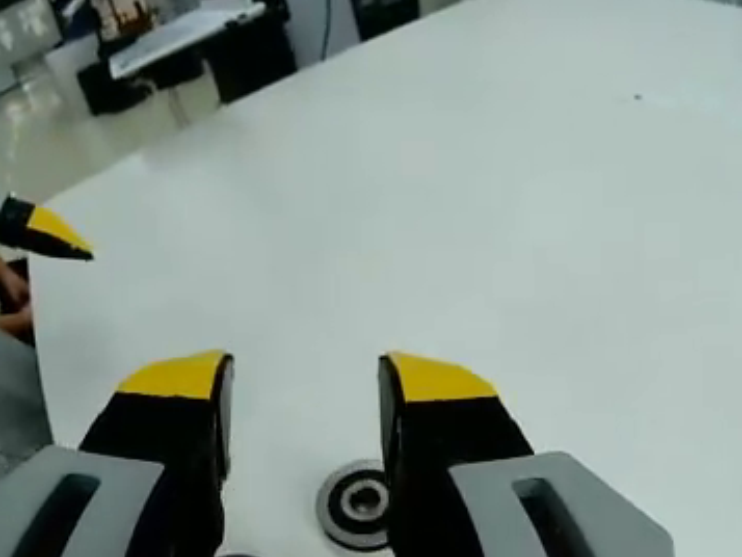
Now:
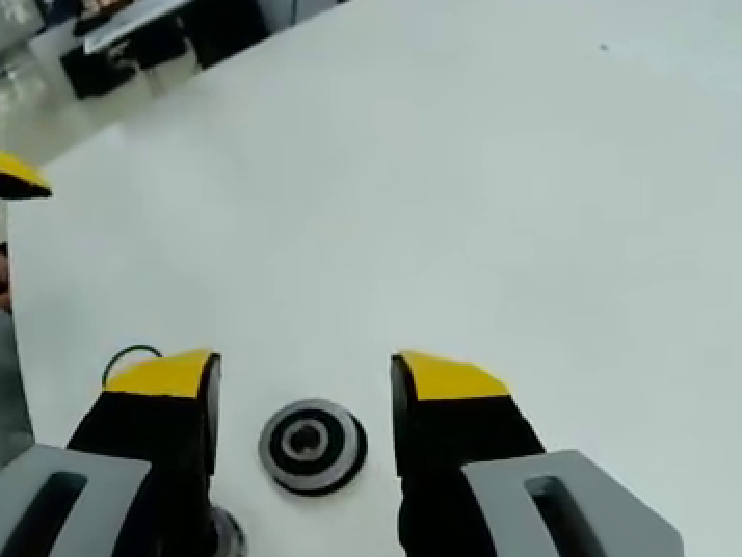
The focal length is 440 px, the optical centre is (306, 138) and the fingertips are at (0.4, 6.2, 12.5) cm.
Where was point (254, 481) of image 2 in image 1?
[309, 536]
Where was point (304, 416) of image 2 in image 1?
[362, 477]
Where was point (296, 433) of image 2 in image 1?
[355, 493]
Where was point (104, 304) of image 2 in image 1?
[130, 333]
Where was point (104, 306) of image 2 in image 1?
[130, 335]
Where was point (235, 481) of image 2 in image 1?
[287, 536]
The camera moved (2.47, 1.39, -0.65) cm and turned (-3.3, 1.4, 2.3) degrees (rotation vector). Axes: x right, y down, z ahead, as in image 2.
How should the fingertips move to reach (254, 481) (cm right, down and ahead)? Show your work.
Same point in image 1: (309, 536)
Lens distortion: too large to triangulate
Depth: about 14.8 cm
Right of the camera: about -2.3 cm
Down from the camera: about 14.9 cm
Offset = (right, down, depth) - fingertips = (-2.3, 14.9, 14.8) - (0.4, 6.2, 12.5) = (-2.7, 8.7, 2.3) cm
Between the fingers? no
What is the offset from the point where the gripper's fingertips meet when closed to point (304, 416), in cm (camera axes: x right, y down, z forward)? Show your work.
Same point in image 1: (362, 477)
Lens distortion: too large to triangulate
Depth: about 15.4 cm
Right of the camera: about -0.1 cm
Down from the camera: about 11.3 cm
Offset = (right, down, depth) - fingertips = (-0.1, 11.3, 15.4) - (0.4, 6.2, 12.5) = (-0.5, 5.1, 2.9) cm
Between the fingers? no
